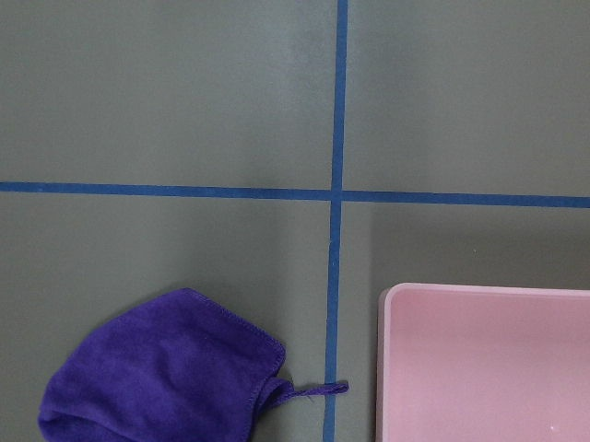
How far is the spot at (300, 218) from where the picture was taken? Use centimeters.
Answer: 39.9
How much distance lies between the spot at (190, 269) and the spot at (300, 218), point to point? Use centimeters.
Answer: 11.5
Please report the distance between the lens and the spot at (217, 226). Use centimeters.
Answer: 40.4
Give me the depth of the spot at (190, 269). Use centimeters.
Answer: 40.3
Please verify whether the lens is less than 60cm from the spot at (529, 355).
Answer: yes
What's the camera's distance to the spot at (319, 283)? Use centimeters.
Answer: 39.3
